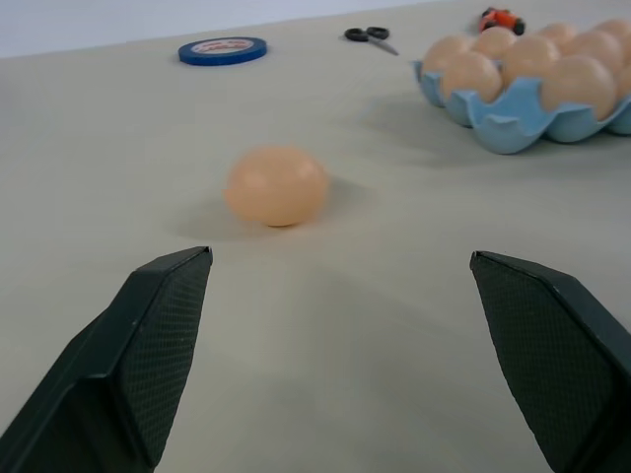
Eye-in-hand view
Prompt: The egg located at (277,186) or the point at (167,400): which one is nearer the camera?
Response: The point at (167,400).

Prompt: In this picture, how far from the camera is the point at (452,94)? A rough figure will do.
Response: 279 mm.

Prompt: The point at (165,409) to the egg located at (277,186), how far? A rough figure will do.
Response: 133 mm.

